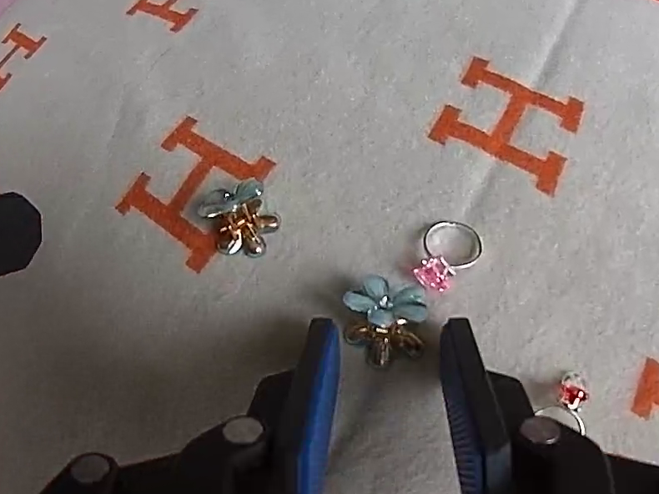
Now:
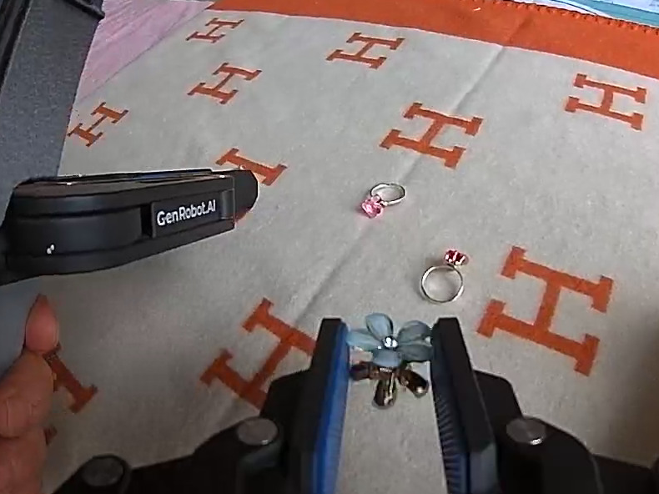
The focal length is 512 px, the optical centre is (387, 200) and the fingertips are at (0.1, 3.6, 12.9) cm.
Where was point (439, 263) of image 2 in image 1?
[546, 395]
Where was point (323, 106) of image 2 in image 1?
[330, 47]
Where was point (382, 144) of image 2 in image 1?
[432, 134]
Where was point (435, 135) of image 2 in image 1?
[514, 125]
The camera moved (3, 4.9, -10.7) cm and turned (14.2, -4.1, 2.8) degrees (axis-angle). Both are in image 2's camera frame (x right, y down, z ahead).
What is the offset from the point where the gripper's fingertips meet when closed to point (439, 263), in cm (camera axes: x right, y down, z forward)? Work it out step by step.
Match in image 1: (546, 395)
Lens distortion: large, but it has little effect on this depth
Corrected for the turn = (546, 395) rotated by (-14.2, 4.1, -2.8) degrees = (628, 557)
Shift in y = 557 - 263 = 294 px
Pixels from centre = 557 - 200 = 357 px
Depth = (focal length * move down - pixels from centre * move ahead) / shift = (512 * 4.9 - 357 * (-10.7)) / 294 = (2508.8 - (-3819.9)) / 294 = 6328.7 / 294 = 21.5 cm
Right of the camera = (x - centre x) * depth / focal length = (439 - 387) * 21.5 / 512 = 2.2 cm
Down from the camera = (y - centre y) * depth / focal length = (263 - 200) * 21.5 / 512 = 2.6 cm
Offset = (right, down, depth) - fingertips = (2.2, 2.6, 21.5) - (0.1, 3.6, 12.9) = (2.1, -1.0, 8.6) cm
Between the fingers? no
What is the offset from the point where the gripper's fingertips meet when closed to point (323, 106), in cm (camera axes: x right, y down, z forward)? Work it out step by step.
Match in image 1: (330, 47)
Lens distortion: small
Corrected for the turn = (330, 47) rotated by (-14.2, 4.1, -2.8) degrees = (365, 181)
Shift in y = 181 - 106 = 75 px
Pixels from centre = 181 - 200 = -19 px
Depth = (focal length * move down - pixels from centre * move ahead) / shift = (512 * 4.9 - (-19) * (-10.7)) / 75 = (2508.8 - 203.3) / 75 = 2305.5 / 75 = 30.7 cm
Right of the camera ~ -4.0 cm
Down from the camera ~ -5.8 cm
Offset = (right, down, depth) - fingertips = (-4.0, -5.8, 30.7) - (0.1, 3.6, 12.9) = (-4.1, -9.4, 17.8) cm
Between the fingers? no
